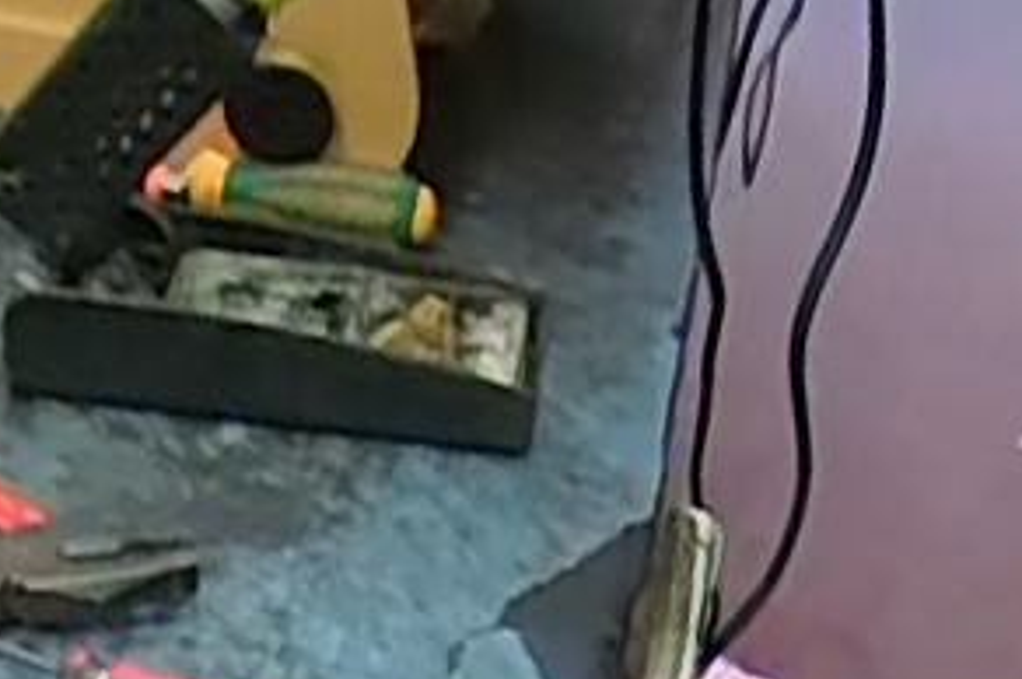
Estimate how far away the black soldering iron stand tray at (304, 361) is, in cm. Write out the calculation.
Edge pixels: (6, 306), (538, 372)
True size ≈ 16.5 cm
Size in the image = √((538 − 6)² + (372 − 306)²) = 536 px
Focal length ≈ 2000 px
Distance = focal length × true size ÷ size in the image = 2000 × 16.5 ÷ 536 = 61.6 cm
